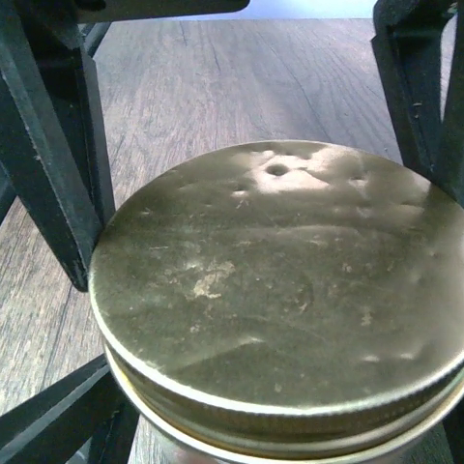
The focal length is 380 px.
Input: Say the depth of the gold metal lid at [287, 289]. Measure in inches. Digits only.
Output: 2.6
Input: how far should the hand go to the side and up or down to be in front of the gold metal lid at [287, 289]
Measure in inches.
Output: left by 0.0 / up by 1.3
